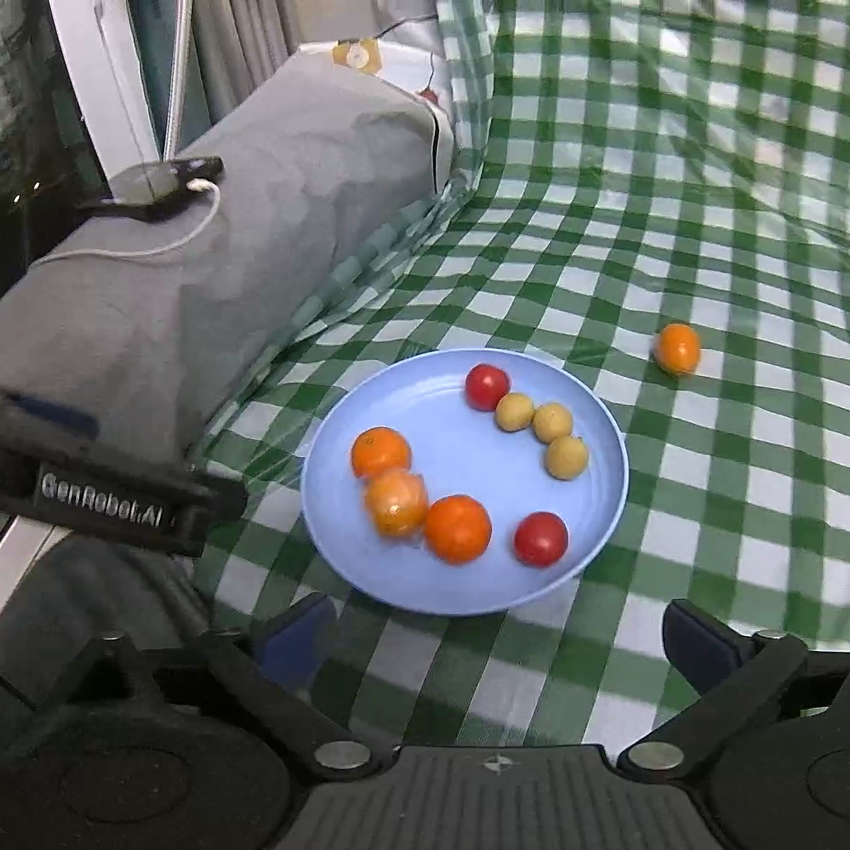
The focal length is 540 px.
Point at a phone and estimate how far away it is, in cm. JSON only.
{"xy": [147, 190], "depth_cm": 29.6}
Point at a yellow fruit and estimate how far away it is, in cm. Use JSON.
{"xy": [566, 457], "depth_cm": 32.4}
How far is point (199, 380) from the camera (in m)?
0.34
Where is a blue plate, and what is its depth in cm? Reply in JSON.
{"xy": [459, 447], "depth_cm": 35.1}
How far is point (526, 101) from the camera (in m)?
0.52
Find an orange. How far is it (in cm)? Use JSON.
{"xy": [459, 527], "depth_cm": 28.7}
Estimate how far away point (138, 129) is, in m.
0.71
